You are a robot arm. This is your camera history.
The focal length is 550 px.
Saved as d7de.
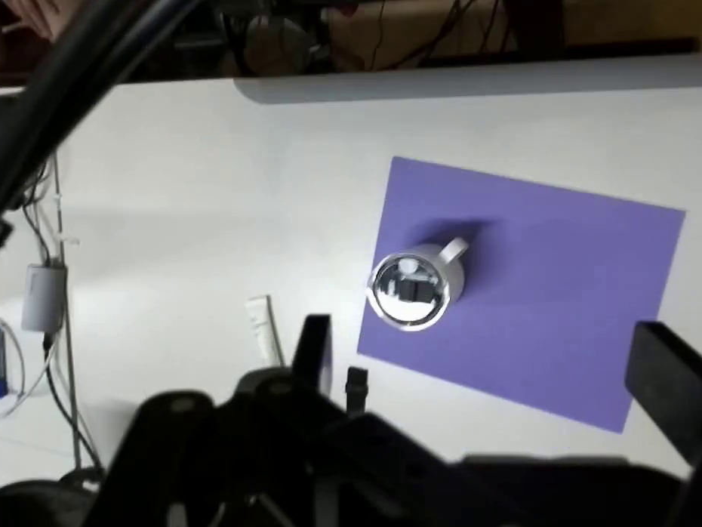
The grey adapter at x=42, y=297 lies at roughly 846 mm from the camera.
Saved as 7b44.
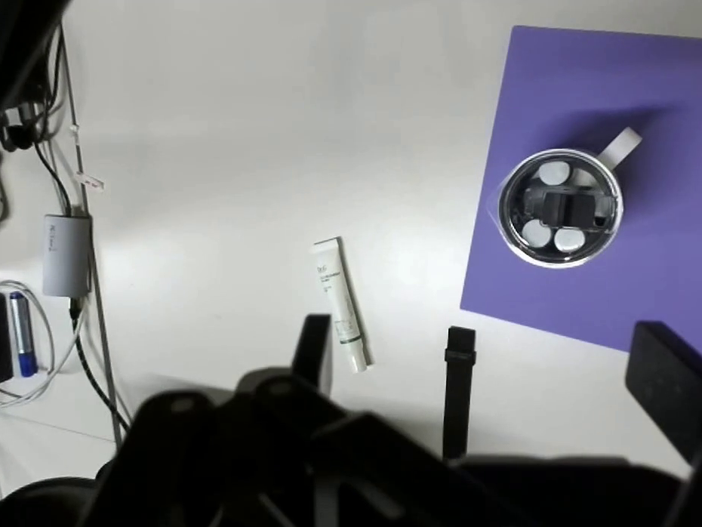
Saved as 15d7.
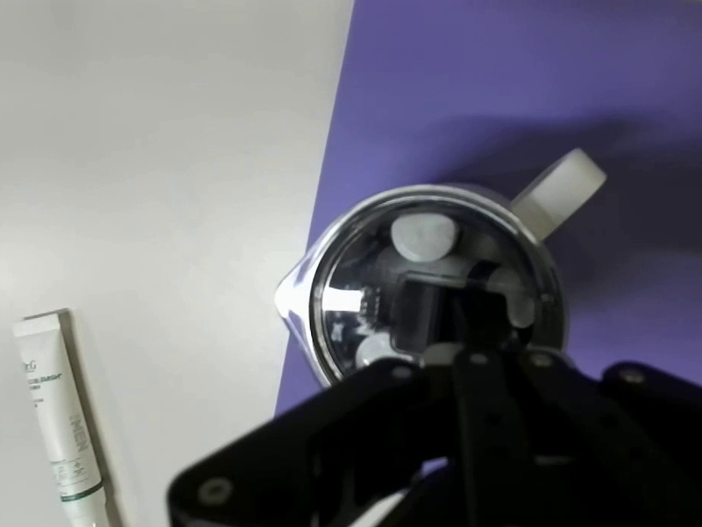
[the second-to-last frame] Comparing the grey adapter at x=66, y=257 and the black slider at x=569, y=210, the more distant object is the grey adapter.
